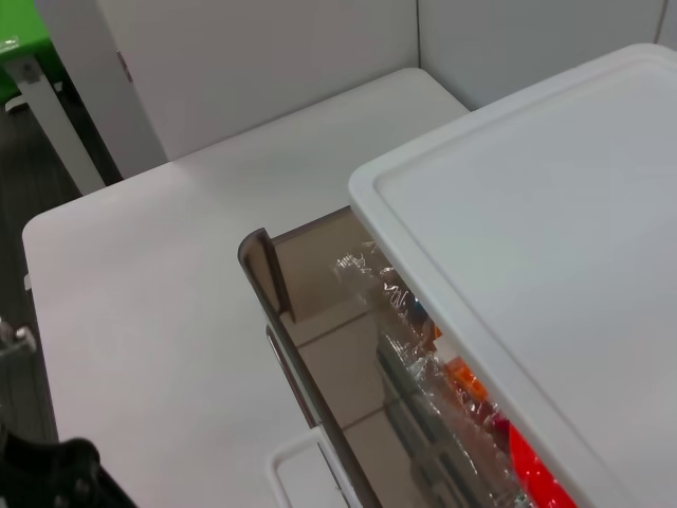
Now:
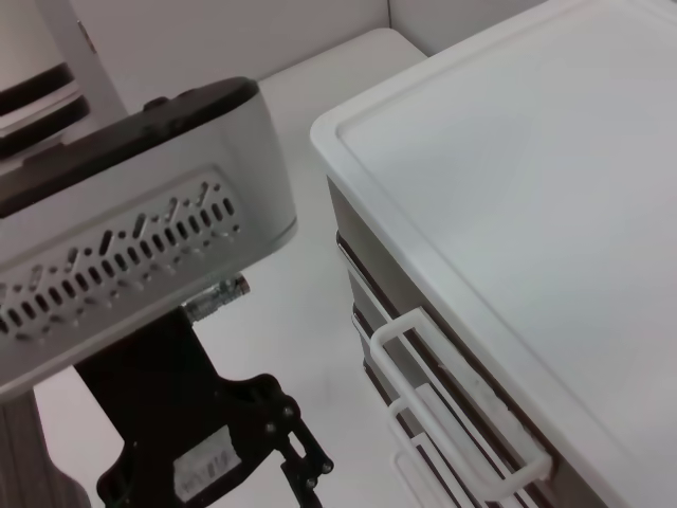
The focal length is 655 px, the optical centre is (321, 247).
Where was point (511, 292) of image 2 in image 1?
[546, 359]
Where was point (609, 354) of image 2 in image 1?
[644, 428]
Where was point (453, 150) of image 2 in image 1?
[489, 210]
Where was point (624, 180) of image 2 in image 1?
[660, 250]
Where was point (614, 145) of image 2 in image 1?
[650, 214]
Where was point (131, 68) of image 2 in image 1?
[165, 98]
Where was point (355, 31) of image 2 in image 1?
[385, 69]
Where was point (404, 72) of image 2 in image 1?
[442, 128]
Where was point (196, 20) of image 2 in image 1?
[231, 54]
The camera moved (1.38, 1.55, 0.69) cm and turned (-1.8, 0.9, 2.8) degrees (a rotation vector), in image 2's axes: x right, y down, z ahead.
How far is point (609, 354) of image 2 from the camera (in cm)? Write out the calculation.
Same point in image 1: (644, 428)
Lens distortion: small
Corrected for the turn = (644, 428) rotated by (1.8, -0.9, -2.8) degrees = (637, 389)
Parallax in y = 389 − 354 = 35 px
Pixels from centre = 389 − 247 = 142 px
Depth = (focal length × move down − pixels from centre × move ahead) / parallax = (655 × 1.55 − 142 × 0.69) / 35 = (1015.25 − 97.98) / 35 = 917.27 / 35 = 26.2 cm
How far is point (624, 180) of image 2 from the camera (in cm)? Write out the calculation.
Same point in image 1: (660, 250)
Lens distortion: small
Corrected for the turn = (660, 250) rotated by (1.8, -0.9, -2.8) degrees = (647, 213)
Parallax in y = 213 − 180 = 33 px
Pixels from centre = 213 − 247 = -34 px
Depth = (focal length × move down − pixels from centre × move ahead) / parallax = (655 × 1.55 − (-34) × 0.69) / 33 = (1015.25 − (-23.46)) / 33 = 1038.71 / 33 = 31.5 cm
